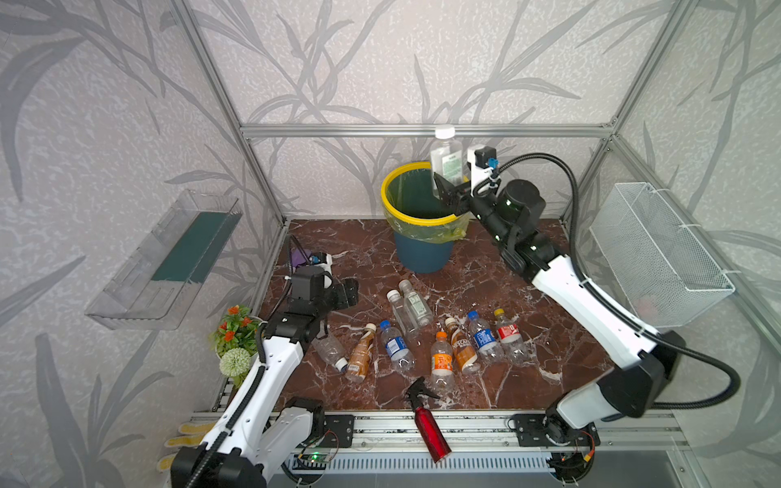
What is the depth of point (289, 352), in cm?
51.3
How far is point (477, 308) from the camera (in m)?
0.983
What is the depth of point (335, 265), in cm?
109.6
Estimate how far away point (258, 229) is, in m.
1.126
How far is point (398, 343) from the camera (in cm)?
84.4
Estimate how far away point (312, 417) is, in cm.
64.5
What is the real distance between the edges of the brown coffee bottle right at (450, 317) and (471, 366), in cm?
16.2
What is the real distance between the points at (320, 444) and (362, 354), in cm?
22.6
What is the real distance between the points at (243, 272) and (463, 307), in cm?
75.5
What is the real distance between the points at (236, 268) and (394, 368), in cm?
60.8
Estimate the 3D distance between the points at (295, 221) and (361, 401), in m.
0.771
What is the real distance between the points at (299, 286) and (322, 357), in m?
0.347
